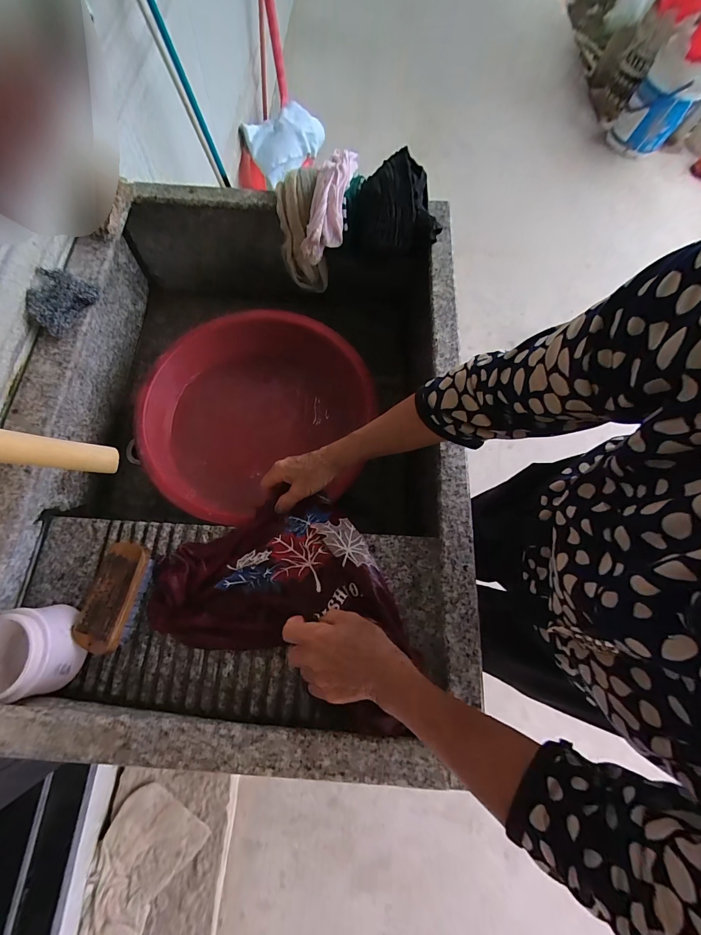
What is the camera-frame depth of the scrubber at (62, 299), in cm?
49.1
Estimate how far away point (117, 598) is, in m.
0.431
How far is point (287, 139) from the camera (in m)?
1.302
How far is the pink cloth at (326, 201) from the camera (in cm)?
56.0
